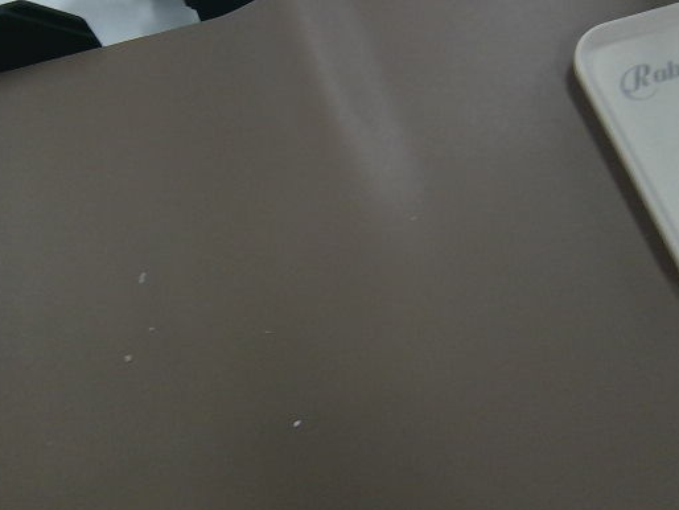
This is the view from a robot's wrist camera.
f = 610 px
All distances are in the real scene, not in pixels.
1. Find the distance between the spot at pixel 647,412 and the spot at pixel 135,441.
312 mm.
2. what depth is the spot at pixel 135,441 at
386 mm.
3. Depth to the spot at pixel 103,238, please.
433 mm.
